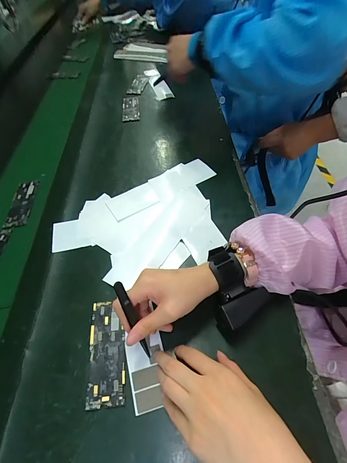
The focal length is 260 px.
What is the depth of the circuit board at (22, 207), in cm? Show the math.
Edges: (31, 181), (13, 228)
True size across the view ~ 10.0 cm
Size in the image = sqrt((31 - 13)**2 + (228 - 181)**2) = 50 px
Depth = focal length * true size / size in the image = 260 * 10.0 / 50 = 52.0 cm
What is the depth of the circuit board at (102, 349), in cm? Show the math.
Edges: (108, 301), (104, 408)
True size across the view ~ 13.4 cm
Size in the image = sqrt((108 - 104)**2 + (408 - 301)**2) = 107 px
Depth = focal length * true size / size in the image = 260 * 13.4 / 107 = 32.6 cm
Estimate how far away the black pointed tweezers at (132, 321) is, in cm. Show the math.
Edges: (117, 281), (150, 358)
True size across the view ~ 9.5 cm
Size in the image = sqrt((150 - 117)**2 + (358 - 281)**2) = 84 px
Depth = focal length * true size / size in the image = 260 * 9.5 / 84 = 29.4 cm
